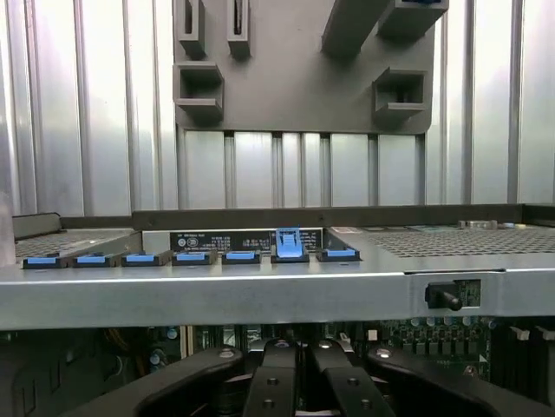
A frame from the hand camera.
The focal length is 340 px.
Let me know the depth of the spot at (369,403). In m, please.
~0.075 metres

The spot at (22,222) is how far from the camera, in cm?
~23.4 centimetres

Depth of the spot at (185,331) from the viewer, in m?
~0.259 metres

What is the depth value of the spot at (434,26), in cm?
~27.7 centimetres

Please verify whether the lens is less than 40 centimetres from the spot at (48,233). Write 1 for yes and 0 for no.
1

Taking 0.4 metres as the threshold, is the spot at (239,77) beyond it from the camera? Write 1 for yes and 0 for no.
0

